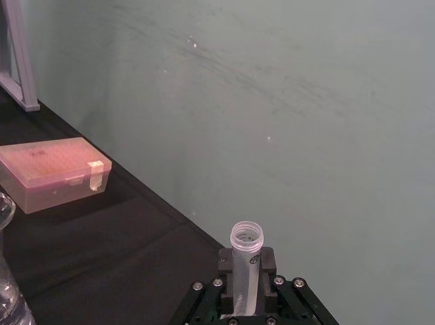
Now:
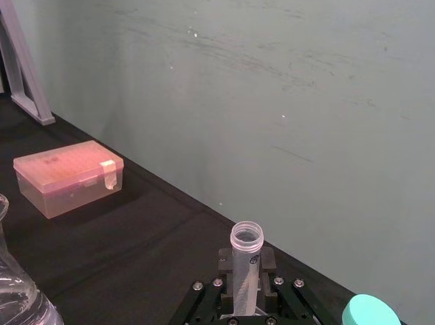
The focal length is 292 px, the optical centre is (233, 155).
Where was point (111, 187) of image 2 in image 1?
[94, 188]
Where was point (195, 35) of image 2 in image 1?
[194, 45]
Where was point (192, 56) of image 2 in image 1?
[188, 64]
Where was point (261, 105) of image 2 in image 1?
[249, 124]
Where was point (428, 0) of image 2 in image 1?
[416, 56]
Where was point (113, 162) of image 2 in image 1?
[101, 163]
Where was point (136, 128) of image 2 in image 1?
[119, 125]
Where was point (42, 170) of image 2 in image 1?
[27, 163]
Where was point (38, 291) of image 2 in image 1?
[20, 295]
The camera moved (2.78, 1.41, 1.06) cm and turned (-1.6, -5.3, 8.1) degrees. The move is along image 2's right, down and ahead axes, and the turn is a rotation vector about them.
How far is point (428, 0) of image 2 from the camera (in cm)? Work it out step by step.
Match in image 1: (416, 56)
Lens distortion: small
With the camera's turn undone = (416, 56) rotated by (1.6, 5.3, -8.1) degrees = (440, 11)
Shift in x = 440 − 428 = 12 px
Pixels from centre = 440 − 233 = 207 px
Depth = (focal length × move right − pixels from centre × move ahead) ÷ shift = (292 × 2.78 − 207 × 1.06) ÷ 12 = (811.76 − 219.42) ÷ 12 = 592.34 ÷ 12 = 49.4 cm
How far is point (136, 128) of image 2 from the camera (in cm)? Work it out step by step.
Match in image 1: (119, 125)
Lens distortion: small
With the camera's turn undone = (119, 125) rotated by (1.6, 5.3, -8.1) degrees = (145, 132)
Shift in x = 145 − 136 = 9 px, too small to triangulate
Depth ≈ 103.8 cm
